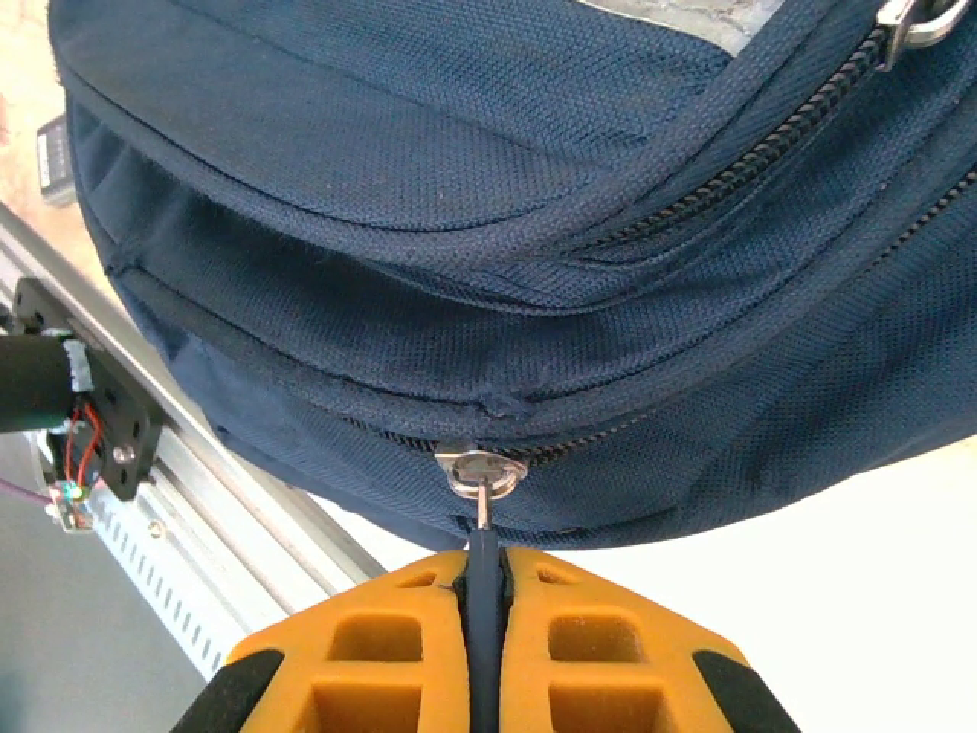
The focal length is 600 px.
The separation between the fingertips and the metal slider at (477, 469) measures 2.2 cm.
